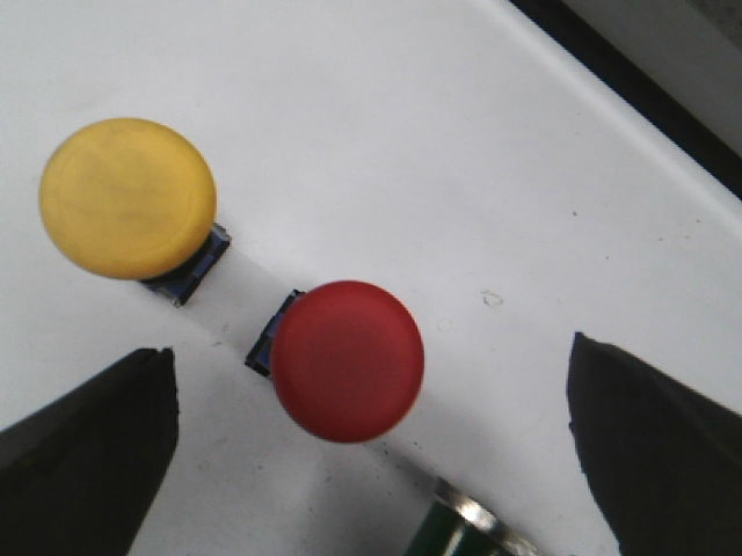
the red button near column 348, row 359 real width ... 3.8 cm.
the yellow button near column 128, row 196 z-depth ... 13.1 cm.
